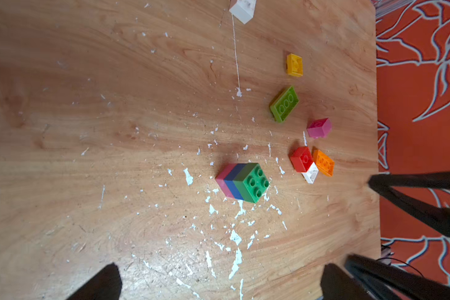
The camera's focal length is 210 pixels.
**Kindly provide the distance between the green brick at 252,175 and the small yellow lego brick at 293,60. Answer in cm.**
About 24.6 cm apart.

**What's the z-distance of the small yellow lego brick at 293,60 from the camera? Answer in cm.**
Estimated at 37.1 cm.

**Estimate the green brick at 252,175's real width, not how big it looks in the image. Answer in cm.**
3.4 cm, roughly.

